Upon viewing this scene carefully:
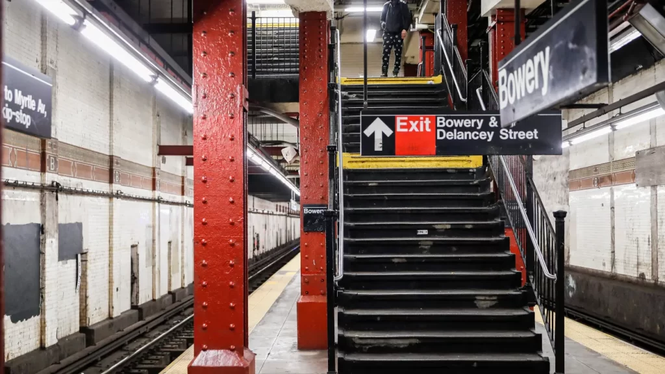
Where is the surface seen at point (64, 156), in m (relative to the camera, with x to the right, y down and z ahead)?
(-4.38, -0.50, 7.96)

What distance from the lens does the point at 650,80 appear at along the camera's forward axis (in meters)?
9.28

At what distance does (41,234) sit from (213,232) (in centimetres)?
510

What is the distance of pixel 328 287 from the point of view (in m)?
4.91

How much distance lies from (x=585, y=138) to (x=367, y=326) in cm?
693

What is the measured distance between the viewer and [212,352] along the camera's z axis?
362 cm

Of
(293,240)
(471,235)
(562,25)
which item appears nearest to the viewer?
(562,25)

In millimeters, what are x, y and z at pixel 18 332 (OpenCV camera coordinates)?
(-4363, 2026, 6770)

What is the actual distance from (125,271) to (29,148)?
4.22m

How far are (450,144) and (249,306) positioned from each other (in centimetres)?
705

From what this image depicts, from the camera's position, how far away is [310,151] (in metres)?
7.09

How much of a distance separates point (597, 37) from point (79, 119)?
8457 millimetres

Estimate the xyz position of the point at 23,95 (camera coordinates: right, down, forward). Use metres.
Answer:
(-1.91, -0.56, 3.00)

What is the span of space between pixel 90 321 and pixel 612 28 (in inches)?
375

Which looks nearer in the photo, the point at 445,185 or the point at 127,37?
the point at 127,37

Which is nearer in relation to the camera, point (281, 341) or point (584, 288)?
point (281, 341)

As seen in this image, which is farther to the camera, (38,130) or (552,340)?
(552,340)

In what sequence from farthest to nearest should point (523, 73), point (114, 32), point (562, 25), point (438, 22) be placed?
point (438, 22), point (114, 32), point (523, 73), point (562, 25)

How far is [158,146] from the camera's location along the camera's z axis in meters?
12.5

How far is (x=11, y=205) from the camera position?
6609 millimetres

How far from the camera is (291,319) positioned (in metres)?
8.38

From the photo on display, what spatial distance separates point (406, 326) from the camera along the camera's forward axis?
526 cm

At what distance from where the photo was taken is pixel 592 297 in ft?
38.5
